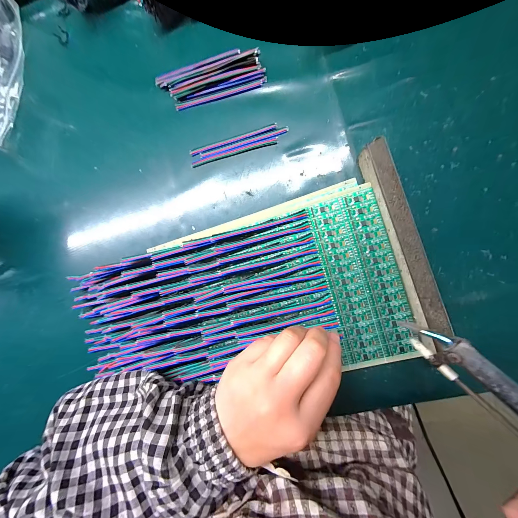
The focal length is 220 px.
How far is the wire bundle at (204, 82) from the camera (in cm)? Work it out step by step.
Opposite edges: (155, 85), (260, 51)
Physical span ≈ 11.7 cm
Span in the image = √((260 − 155)² + (85 − 51)²) = 110 px
Depth = focal length × physical span ÷ span in the image = 220 × 11.7 ÷ 110 = 23.4 cm
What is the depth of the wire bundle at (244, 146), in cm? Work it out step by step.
Opposite edges: (192, 160), (288, 129)
Physical span ≈ 10.9 cm
Span in the image = √((288 − 192)² + (160 − 129)²) = 101 px
Depth = focal length × physical span ÷ span in the image = 220 × 10.9 ÷ 101 = 23.7 cm
